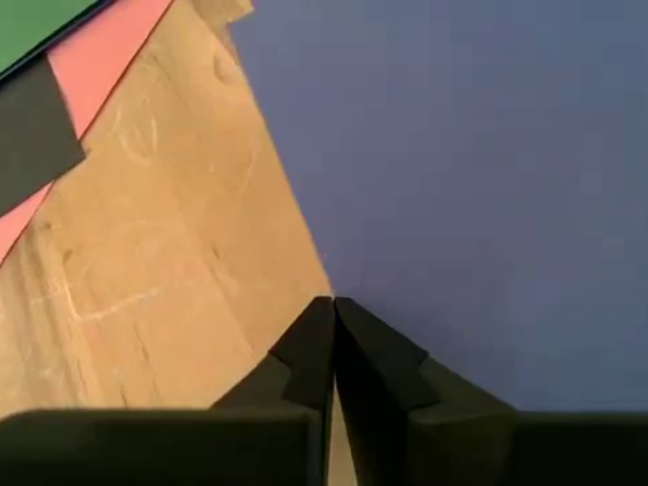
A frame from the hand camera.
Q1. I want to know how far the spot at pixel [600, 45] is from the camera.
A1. approximately 12.3 cm

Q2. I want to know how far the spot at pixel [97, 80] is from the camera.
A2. approximately 17.3 cm

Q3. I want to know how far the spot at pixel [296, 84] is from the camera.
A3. approximately 14.6 cm

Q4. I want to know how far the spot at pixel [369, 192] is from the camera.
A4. approximately 12.4 cm

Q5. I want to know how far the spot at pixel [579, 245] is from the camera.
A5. approximately 10.5 cm

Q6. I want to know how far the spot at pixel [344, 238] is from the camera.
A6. approximately 12.0 cm

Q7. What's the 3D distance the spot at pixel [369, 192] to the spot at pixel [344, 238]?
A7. approximately 1.5 cm

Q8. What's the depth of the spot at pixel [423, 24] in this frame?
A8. approximately 14.1 cm

